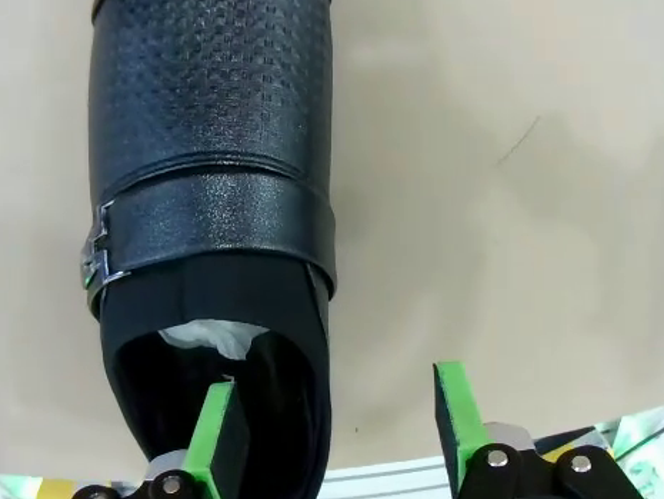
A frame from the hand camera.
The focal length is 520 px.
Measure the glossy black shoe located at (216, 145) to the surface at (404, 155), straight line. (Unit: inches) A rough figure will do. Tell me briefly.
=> Estimated: 4 inches.
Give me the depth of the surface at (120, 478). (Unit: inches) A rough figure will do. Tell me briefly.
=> The camera is 11 inches from the surface at (120, 478).
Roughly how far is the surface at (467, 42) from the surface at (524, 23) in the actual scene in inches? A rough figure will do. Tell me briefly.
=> About 1 inch apart.
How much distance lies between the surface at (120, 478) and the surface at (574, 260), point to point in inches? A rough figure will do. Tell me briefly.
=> Around 11 inches, point to point.
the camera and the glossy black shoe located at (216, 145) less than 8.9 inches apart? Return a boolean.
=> true
